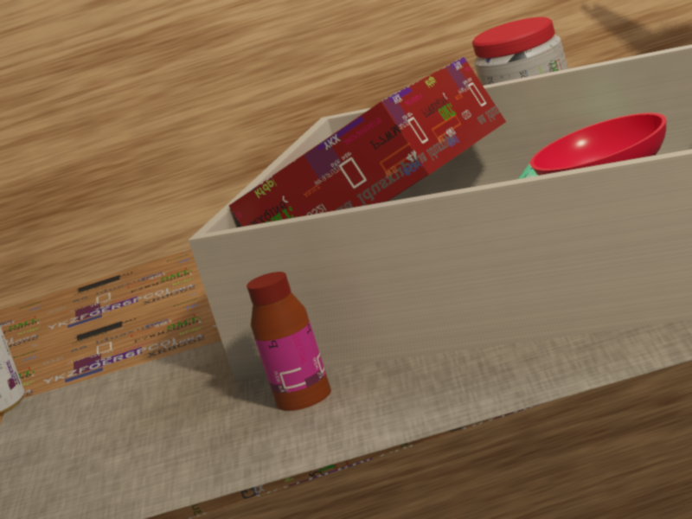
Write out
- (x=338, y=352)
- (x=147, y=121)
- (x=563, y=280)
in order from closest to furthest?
(x=563, y=280) → (x=338, y=352) → (x=147, y=121)

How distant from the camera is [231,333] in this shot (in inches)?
54.88

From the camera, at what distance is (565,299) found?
128.8 cm

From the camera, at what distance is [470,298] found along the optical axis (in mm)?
1313

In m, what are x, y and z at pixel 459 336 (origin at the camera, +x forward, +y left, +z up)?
(1.328, -0.084, -0.057)

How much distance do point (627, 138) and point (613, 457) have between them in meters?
0.745

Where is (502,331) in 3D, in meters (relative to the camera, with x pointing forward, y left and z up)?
(1.315, -0.115, -0.053)

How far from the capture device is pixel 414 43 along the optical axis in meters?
1.888

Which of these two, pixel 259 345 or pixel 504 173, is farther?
pixel 504 173

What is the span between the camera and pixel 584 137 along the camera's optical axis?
54.80 inches

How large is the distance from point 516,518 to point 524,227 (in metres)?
0.840

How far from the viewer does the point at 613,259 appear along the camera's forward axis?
126.4cm

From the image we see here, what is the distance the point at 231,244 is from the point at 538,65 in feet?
1.304

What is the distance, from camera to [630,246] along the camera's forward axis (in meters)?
1.256

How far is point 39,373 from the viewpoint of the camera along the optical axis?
1.569 meters

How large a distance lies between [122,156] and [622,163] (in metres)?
0.769

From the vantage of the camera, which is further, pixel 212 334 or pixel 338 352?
pixel 212 334
